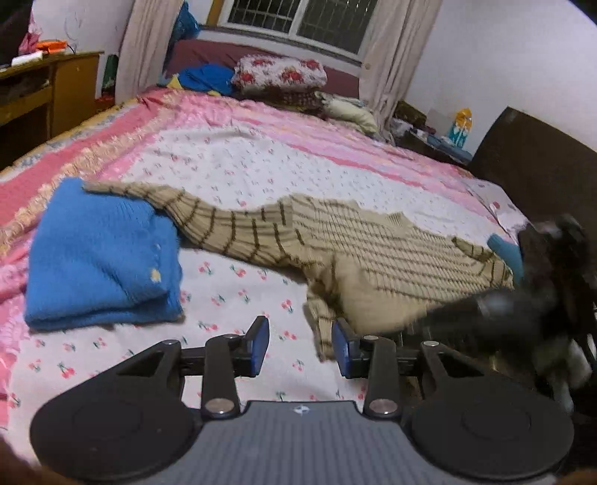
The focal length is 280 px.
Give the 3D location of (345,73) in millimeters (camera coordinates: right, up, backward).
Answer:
(363, 1526, -1893)

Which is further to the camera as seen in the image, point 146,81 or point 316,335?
point 146,81

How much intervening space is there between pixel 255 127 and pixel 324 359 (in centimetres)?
78.1

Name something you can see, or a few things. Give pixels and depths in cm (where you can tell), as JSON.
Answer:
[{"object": "dark headboard", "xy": [541, 157]}, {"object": "folded blue garment", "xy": [101, 257], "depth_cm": 21.7}, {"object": "teal cloth", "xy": [508, 254], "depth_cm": 55.6}, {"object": "flowered bedspread", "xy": [243, 168]}]

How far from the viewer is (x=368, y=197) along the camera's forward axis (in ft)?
2.062

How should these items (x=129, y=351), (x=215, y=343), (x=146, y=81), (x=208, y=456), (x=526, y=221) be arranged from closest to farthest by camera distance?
(x=208, y=456) → (x=215, y=343) → (x=129, y=351) → (x=526, y=221) → (x=146, y=81)

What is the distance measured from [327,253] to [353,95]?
211.2 cm

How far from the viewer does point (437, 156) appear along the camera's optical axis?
5.284ft

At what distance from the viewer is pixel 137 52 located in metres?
1.375

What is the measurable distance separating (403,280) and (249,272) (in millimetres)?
220

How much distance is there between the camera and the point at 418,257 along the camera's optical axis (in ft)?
1.479

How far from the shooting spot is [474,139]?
1678 mm

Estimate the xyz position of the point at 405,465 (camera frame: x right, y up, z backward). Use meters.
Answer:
(0.020, -0.040, -0.040)

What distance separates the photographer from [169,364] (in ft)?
0.254

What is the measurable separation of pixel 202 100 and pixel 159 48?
1281 mm

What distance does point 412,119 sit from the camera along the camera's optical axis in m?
2.012

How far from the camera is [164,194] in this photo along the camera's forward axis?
11.61 inches

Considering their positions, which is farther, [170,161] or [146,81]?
[146,81]
